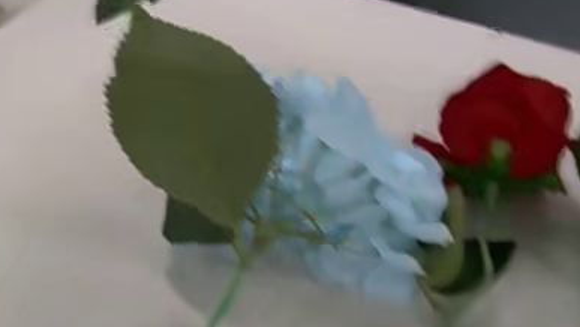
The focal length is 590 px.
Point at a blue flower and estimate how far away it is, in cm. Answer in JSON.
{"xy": [333, 188], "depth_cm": 30.3}
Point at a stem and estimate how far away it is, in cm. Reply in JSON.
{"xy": [233, 288], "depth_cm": 36.7}
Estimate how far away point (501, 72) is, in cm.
33.3
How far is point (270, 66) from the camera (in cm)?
50.2
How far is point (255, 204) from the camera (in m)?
0.326
